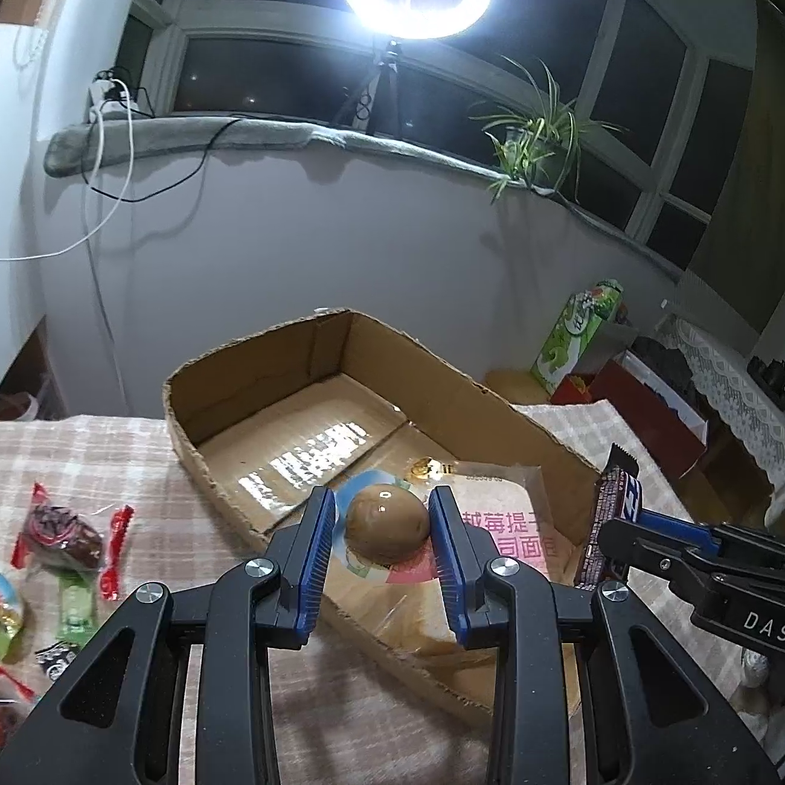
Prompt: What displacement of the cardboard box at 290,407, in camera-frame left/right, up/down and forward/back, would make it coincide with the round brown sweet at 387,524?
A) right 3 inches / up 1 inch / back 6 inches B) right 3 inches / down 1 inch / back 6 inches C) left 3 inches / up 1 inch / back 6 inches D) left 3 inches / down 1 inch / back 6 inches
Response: B

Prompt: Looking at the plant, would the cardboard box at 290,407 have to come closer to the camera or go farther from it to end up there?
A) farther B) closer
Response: A

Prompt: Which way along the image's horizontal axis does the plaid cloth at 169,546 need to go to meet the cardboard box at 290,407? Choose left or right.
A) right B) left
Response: A

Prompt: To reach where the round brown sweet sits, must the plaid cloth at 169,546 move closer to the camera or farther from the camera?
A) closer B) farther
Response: A

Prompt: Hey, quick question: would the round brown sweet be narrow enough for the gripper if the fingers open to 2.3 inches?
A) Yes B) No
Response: A

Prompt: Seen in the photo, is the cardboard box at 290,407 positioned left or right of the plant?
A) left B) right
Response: A

